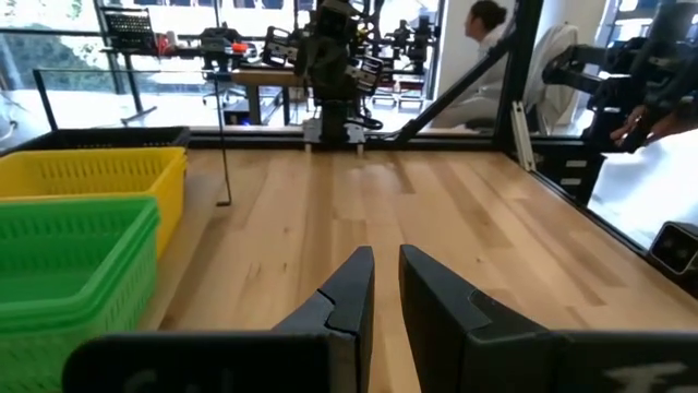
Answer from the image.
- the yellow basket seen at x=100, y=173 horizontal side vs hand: left
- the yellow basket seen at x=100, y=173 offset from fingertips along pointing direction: 24.9 centimetres
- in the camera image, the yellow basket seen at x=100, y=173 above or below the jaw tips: above
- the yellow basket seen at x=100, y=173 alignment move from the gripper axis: 26.9 centimetres left; 4.1 centimetres down
